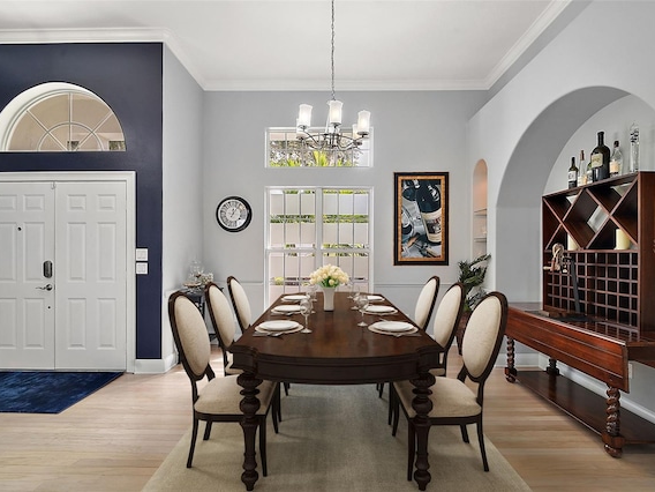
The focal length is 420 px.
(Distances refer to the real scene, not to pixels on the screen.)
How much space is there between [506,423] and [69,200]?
4439mm

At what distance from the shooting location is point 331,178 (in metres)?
5.54

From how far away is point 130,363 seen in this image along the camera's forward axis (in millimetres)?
4248

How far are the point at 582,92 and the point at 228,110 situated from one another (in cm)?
404

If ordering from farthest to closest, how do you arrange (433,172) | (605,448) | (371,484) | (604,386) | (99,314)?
(433,172) → (99,314) → (604,386) → (605,448) → (371,484)

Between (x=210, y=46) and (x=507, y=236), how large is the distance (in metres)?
3.79

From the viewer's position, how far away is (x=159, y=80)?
167 inches

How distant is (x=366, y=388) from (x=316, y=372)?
205 cm

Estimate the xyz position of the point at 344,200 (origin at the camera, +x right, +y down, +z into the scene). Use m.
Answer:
(0.22, -0.61, 5.62)

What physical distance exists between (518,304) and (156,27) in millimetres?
4468

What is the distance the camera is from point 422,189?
5.48 m

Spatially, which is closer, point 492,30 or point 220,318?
point 220,318

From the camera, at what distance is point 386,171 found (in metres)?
5.51

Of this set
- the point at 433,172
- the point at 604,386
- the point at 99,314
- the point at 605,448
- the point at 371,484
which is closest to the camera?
the point at 371,484

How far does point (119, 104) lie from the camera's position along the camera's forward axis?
14.0 feet

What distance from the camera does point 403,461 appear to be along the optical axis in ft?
8.13

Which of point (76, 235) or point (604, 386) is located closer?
point (604, 386)

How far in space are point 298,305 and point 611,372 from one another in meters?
2.15

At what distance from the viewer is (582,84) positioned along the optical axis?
120 inches

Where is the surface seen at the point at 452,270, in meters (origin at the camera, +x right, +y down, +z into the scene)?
(1.62, 0.32, 5.49)

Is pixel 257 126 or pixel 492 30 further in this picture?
pixel 257 126

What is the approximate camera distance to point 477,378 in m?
2.35

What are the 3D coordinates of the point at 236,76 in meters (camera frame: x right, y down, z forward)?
(-1.15, -2.14, 5.35)
